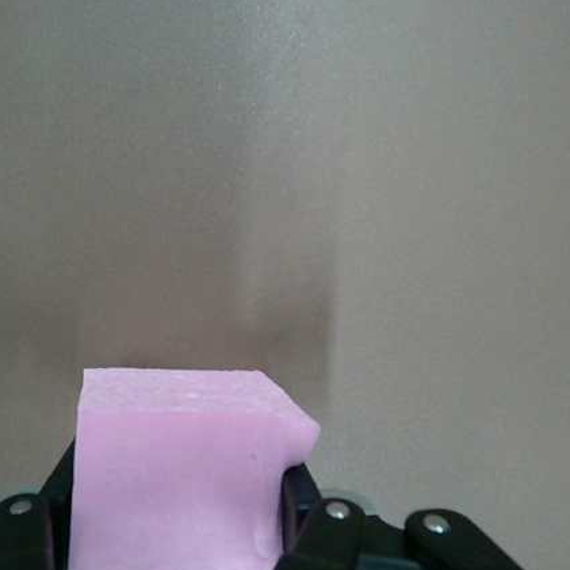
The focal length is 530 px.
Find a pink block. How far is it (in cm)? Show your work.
Pixel: (184, 452)
Edges: (74, 484), (279, 488)
Apparent size = sqrt((279 - 74)^2 + (488 - 484)^2) = 205 px
Physical size ≈ 4.9 cm
Depth = focal length * physical size / apparent size = 530 * 4.9 / 205 = 12.7 cm
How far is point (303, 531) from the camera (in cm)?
10.6
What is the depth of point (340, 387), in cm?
18.4
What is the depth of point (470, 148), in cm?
18.5
